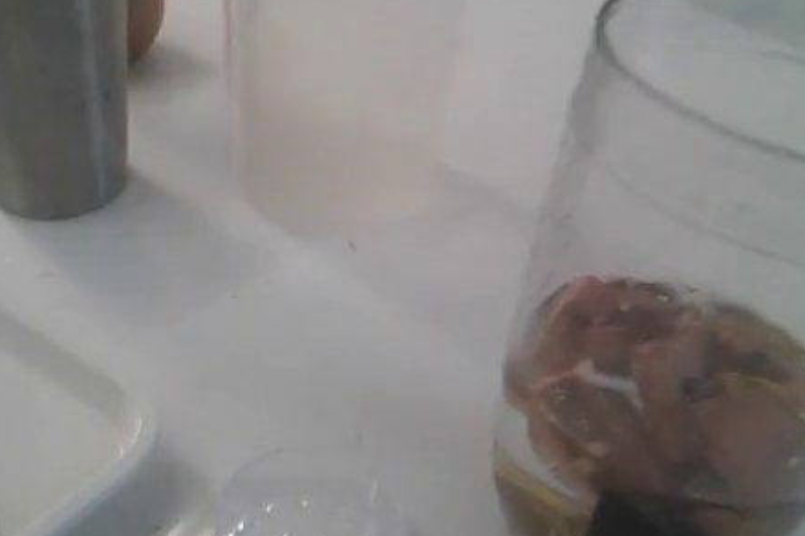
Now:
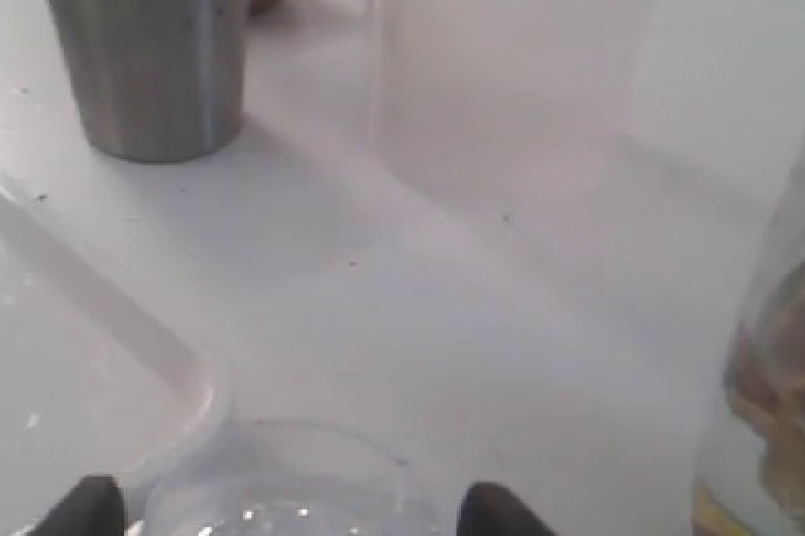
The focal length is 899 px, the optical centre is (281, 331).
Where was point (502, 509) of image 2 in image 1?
on the gripper
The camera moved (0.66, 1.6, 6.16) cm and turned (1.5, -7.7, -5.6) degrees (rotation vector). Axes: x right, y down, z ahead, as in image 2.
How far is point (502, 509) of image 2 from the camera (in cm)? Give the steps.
Match in image 1: it moves with the camera, so can't triangulate
Depth ≈ 11.0 cm
